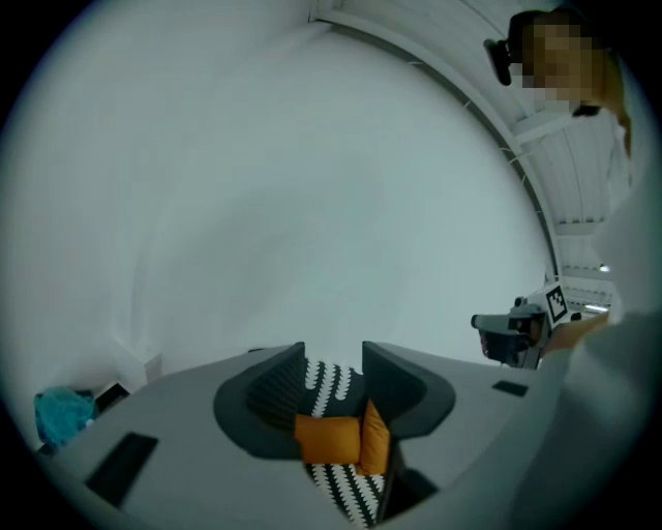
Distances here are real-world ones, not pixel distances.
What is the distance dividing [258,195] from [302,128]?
346mm

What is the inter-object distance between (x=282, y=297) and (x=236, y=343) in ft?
0.86

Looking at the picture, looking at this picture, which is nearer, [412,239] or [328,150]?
[328,150]

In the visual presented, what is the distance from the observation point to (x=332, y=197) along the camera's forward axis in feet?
1.86

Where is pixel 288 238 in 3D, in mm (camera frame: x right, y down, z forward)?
(-154, -92, 536)

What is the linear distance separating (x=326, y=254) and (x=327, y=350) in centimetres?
38.5

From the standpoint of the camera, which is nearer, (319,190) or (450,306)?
(319,190)

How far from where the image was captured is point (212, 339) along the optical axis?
18.84 inches

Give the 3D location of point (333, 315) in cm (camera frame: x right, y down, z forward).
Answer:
(0.8, 19.6, 58.4)

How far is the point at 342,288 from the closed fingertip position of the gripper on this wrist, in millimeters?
481

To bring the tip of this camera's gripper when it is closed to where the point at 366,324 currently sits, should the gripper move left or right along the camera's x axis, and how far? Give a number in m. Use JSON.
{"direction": "right", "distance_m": 0.137}

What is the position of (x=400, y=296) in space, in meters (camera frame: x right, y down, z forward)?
(0.303, 0.140, 0.642)

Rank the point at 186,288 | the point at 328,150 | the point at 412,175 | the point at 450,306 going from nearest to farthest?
the point at 186,288, the point at 328,150, the point at 412,175, the point at 450,306

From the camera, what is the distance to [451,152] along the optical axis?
692 millimetres

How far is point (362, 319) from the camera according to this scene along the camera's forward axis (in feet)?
2.00

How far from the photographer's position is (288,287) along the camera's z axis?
54.3 cm

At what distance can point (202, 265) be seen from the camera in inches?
18.27

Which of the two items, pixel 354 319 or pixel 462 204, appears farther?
pixel 462 204

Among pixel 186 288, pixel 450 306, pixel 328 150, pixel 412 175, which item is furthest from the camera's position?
pixel 450 306

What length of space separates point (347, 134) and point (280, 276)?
0.67 metres

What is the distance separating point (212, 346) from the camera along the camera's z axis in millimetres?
478

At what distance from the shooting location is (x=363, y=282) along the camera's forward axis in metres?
0.60

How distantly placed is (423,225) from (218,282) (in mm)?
882

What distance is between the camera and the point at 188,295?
0.45m

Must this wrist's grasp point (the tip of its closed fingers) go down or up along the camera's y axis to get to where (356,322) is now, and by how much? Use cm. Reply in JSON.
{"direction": "down", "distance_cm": 18.1}

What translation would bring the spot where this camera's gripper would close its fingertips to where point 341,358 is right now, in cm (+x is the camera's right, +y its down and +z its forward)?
(3.5, 34.2, 48.7)

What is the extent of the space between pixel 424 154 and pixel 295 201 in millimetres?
722
